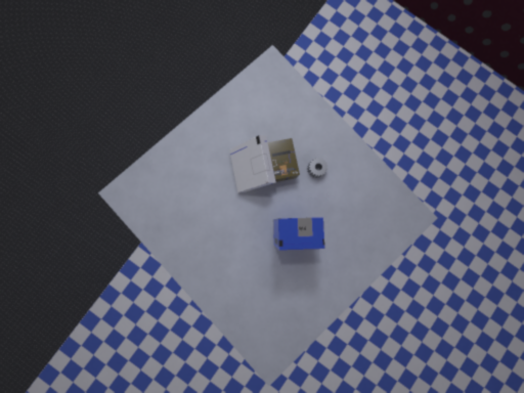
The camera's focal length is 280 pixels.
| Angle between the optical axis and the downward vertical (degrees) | 6° |
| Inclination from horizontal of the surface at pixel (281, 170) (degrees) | 0° |
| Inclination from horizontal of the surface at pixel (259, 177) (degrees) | 45° |
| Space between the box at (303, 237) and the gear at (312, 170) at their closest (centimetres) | 7.8 cm |
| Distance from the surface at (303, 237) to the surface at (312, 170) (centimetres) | 14.9 cm |
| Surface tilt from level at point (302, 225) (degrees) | 0° |
